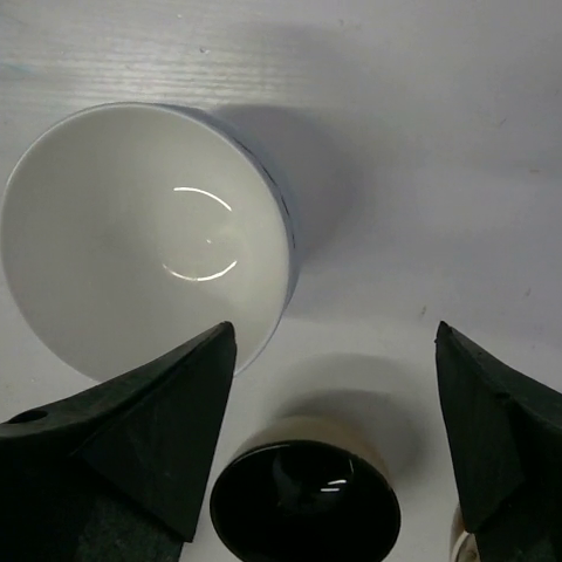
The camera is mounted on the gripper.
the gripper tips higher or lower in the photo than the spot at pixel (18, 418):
Higher.
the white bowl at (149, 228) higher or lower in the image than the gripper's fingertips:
Higher.
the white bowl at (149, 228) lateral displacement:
Left: 111 mm.
